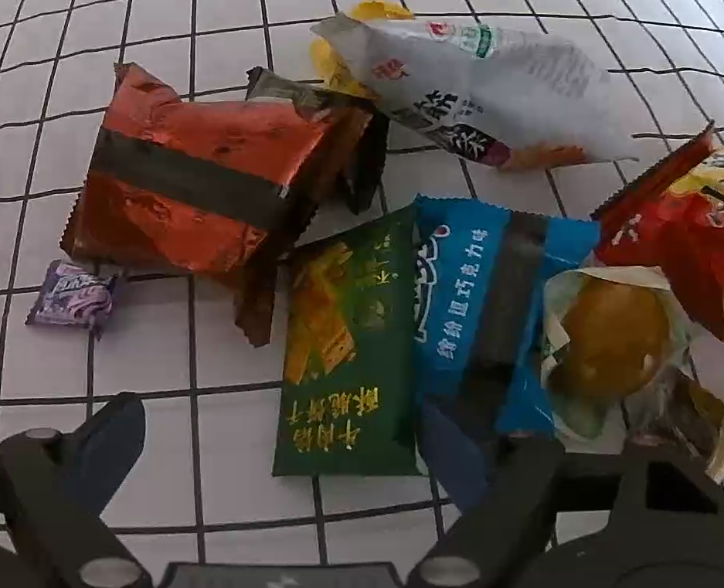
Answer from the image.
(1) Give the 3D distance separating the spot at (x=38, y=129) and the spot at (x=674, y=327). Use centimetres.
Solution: 28.3 cm
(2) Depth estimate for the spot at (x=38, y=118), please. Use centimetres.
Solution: 23.9 cm
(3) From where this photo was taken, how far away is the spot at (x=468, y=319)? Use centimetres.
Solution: 17.2 cm
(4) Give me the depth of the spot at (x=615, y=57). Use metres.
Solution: 0.282 m
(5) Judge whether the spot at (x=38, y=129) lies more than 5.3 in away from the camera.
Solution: yes
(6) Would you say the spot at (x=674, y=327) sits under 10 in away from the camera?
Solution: yes
